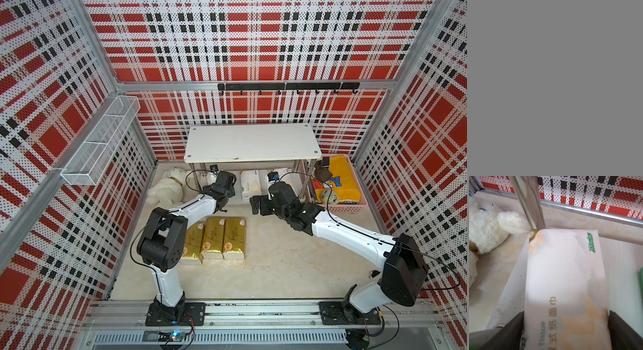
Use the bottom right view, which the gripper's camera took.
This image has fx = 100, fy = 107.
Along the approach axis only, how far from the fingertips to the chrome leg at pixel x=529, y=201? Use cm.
7.9 cm.

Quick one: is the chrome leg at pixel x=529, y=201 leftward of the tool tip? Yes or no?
Yes.

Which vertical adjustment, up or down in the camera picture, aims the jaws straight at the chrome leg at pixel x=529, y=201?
Up.

